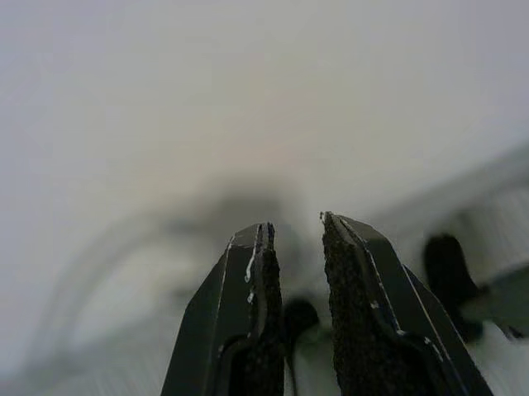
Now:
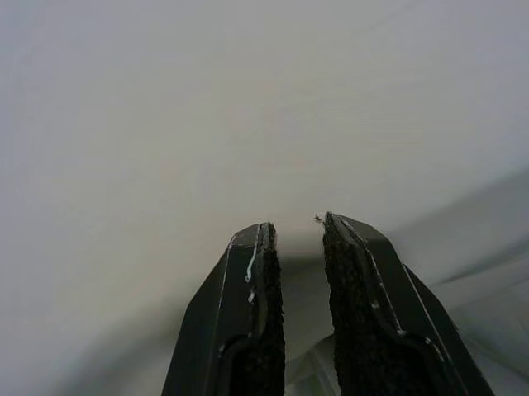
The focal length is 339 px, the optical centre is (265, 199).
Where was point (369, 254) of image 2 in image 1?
on the gripper
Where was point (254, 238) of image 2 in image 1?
on the gripper
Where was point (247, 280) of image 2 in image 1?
on the gripper
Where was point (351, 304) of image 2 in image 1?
on the gripper
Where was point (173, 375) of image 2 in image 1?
on the gripper
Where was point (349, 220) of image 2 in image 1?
on the gripper
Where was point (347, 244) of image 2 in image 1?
on the gripper
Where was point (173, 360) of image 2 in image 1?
on the gripper
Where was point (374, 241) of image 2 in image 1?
on the gripper
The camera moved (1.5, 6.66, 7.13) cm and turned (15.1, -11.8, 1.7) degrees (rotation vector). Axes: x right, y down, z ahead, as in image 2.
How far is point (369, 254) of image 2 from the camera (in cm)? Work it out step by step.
In image 1: it moves with the camera, so can't triangulate
Depth ≈ 7.2 cm
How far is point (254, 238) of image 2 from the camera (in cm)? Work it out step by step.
In image 1: it moves with the camera, so can't triangulate
Depth ≈ 8.4 cm
